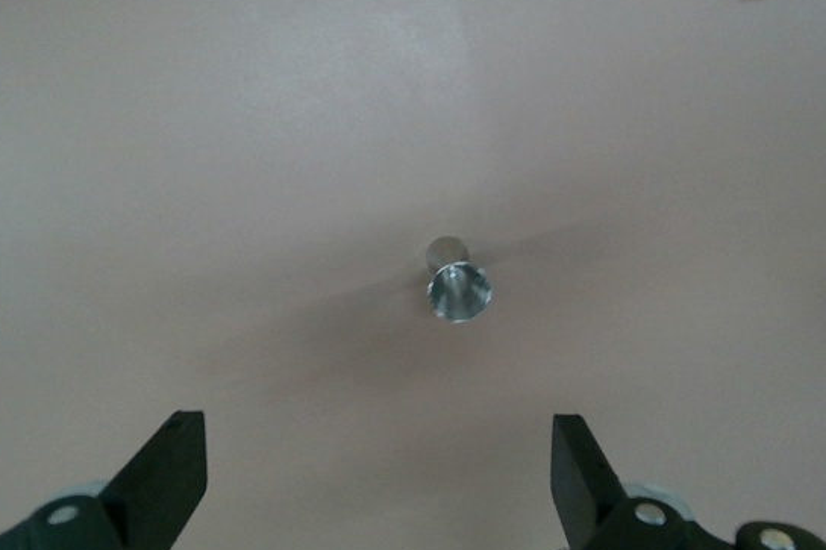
approach-axis distance from the gripper tips to the jigger at pixel (456, 284)	12 inches
required lateral move for the jigger at pixel (456, 284)	right
